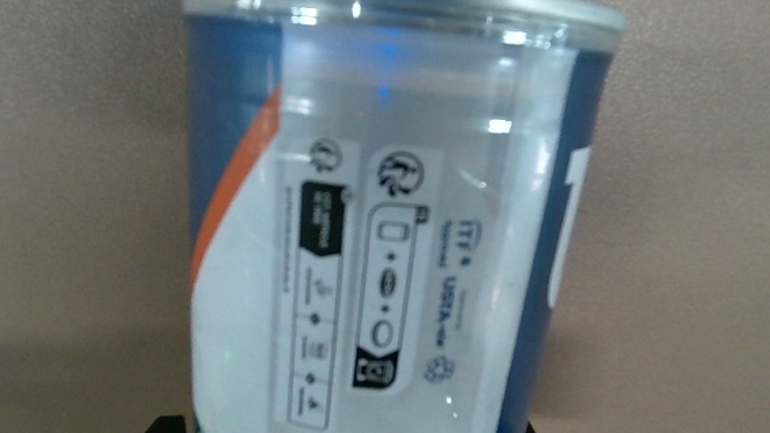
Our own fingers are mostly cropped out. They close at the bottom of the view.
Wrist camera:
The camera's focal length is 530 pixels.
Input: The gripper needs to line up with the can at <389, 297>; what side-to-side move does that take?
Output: 1.2 centimeters right.
